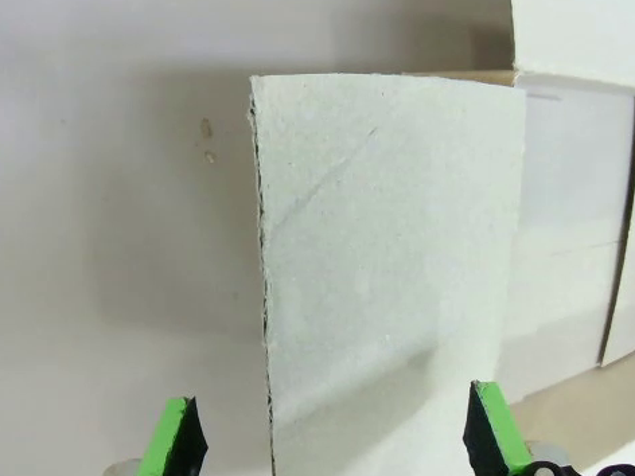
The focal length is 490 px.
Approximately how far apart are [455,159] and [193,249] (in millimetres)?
149

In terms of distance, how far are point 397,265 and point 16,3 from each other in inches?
8.36

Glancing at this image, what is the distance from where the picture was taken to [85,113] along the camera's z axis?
0.699 feet

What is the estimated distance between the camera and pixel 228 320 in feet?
0.873

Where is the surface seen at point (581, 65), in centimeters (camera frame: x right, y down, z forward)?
(11.5, -7.5, 18.1)

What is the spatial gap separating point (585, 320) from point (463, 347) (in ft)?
0.860

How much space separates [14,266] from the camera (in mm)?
218

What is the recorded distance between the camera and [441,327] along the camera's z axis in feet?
0.550

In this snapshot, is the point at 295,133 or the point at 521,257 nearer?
the point at 295,133

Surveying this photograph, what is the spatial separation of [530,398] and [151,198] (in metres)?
0.328

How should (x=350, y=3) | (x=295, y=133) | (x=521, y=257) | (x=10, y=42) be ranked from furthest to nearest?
(x=521, y=257), (x=350, y=3), (x=10, y=42), (x=295, y=133)

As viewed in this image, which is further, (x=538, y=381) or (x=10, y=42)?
(x=538, y=381)

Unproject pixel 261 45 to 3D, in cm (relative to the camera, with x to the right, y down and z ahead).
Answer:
(-2.7, -9.8, 23.3)

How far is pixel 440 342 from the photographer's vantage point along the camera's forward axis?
169 mm

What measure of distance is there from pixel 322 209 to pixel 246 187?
122 mm

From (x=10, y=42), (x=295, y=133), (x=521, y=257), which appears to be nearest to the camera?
(x=295, y=133)

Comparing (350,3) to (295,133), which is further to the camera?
(350,3)

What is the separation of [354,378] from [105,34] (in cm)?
19.1

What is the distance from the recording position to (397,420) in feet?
0.556

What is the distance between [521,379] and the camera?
0.359m

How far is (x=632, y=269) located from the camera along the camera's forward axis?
0.377m

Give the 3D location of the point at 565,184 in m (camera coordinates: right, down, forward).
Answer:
(0.180, -0.039, 0.321)

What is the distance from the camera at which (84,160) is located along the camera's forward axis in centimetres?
21.9
